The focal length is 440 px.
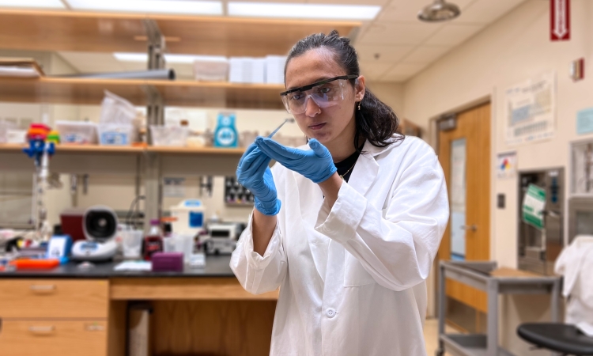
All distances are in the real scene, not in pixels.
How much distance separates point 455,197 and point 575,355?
2391mm

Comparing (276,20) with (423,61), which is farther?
(423,61)

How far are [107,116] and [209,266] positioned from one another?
42.9 inches

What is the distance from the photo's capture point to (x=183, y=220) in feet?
9.48

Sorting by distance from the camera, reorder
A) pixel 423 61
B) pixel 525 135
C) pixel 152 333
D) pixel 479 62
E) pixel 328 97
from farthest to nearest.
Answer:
pixel 423 61 > pixel 479 62 > pixel 525 135 > pixel 152 333 > pixel 328 97

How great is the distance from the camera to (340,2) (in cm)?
321

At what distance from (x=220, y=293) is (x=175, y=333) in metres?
0.53

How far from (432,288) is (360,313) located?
4028mm

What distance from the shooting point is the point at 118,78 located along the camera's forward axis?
253 centimetres

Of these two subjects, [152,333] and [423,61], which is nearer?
[152,333]

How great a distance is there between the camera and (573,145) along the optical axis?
2.54 metres

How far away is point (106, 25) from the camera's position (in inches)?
102

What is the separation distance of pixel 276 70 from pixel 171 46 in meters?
0.87

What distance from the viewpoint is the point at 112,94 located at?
2.59 metres

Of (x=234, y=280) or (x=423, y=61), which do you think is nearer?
(x=234, y=280)

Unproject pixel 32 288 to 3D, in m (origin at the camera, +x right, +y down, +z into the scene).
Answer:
(-1.17, 0.49, 1.96)

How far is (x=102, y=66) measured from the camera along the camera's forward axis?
4.84 m

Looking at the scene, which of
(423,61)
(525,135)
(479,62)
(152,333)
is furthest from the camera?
(423,61)

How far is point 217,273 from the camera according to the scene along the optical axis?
2.02 meters

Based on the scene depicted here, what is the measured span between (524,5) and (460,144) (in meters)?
1.45

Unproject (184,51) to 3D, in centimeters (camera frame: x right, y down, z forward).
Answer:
(-77, -87, 303)

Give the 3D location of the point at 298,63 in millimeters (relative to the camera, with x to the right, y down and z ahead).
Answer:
(4, -237, 916)

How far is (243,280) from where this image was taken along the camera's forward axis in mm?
1016
